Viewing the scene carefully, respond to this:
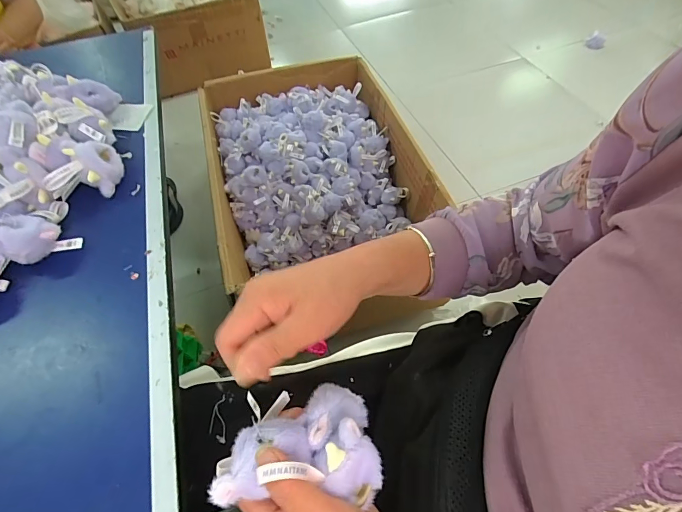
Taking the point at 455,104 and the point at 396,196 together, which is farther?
the point at 455,104

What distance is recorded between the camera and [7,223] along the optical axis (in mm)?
382

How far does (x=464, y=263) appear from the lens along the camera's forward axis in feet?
1.153

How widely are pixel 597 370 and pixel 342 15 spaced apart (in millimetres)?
2000

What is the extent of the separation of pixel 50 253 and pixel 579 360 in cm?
49.4

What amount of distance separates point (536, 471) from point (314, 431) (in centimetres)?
15.0

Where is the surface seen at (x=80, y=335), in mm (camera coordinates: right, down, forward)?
(-248, 75, 356)

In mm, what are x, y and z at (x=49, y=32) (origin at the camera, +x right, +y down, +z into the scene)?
(-903, -690, 1157)

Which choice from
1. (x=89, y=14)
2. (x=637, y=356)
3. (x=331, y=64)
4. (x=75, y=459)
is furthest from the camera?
(x=89, y=14)

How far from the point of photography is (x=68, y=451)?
0.298 metres

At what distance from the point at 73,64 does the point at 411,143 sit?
0.694 metres

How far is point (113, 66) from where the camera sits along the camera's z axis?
695mm

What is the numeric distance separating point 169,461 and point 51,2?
144.2 centimetres

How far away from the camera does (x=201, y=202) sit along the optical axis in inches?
48.12

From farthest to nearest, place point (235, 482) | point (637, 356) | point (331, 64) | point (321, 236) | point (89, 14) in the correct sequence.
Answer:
point (89, 14), point (331, 64), point (321, 236), point (235, 482), point (637, 356)

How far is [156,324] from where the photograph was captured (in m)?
0.355

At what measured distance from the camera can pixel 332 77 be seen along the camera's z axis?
1.095 m

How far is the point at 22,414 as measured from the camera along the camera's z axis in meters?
0.318

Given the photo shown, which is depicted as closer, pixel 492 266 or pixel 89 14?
pixel 492 266

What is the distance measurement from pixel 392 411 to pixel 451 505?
0.359 ft

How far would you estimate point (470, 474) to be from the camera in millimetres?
271

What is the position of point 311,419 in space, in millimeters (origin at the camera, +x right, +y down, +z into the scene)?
(-22, 125, 286)

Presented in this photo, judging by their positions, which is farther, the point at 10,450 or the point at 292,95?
the point at 292,95
